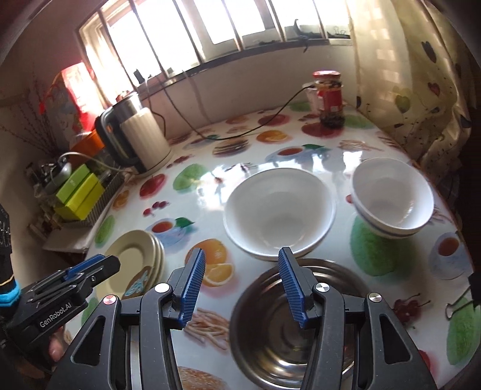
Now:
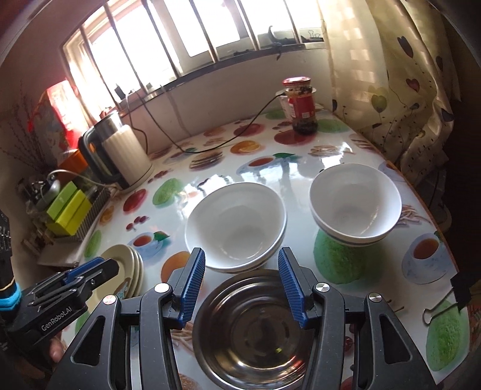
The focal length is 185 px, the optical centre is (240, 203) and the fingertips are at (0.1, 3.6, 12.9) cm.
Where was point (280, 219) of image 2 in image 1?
[324, 208]
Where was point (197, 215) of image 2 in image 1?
[234, 200]
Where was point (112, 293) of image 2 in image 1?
[122, 287]
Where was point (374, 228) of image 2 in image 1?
[408, 221]
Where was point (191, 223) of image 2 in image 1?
[229, 208]
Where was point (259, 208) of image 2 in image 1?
[300, 196]
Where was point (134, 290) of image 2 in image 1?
[154, 280]
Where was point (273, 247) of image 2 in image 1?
[325, 234]
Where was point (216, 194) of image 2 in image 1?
[255, 179]
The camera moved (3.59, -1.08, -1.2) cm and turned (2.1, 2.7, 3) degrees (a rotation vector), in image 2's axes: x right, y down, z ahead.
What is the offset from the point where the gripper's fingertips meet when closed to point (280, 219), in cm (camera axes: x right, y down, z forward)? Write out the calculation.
Match in image 1: (324, 208)
Lens distortion: too large to triangulate
Depth ≈ 18.1 cm
Right of the camera = (x - centre x) × depth / focal length = (280 - 240) × 18.1 / 185 = 3.9 cm
Down from the camera = (y - centre y) × depth / focal length = (219 - 203) × 18.1 / 185 = 1.6 cm
Offset = (right, down, depth) - fingertips = (3.9, 1.6, 18.1) - (0.1, 3.6, 12.9) = (3.8, -2.0, 5.2) cm
If I closed now, would that point be between the fingertips? no
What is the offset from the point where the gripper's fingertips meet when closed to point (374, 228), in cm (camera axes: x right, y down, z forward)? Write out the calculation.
Match in image 1: (408, 221)
Lens distortion: too large to triangulate
Depth ≈ 17.2 cm
Right of the camera ≈ 15.5 cm
Down from the camera ≈ 2.8 cm
Offset = (right, down, depth) - fingertips = (15.5, 2.8, 17.2) - (0.1, 3.6, 12.9) = (15.4, -0.8, 4.3) cm
If I closed now, would that point be between the fingertips? no
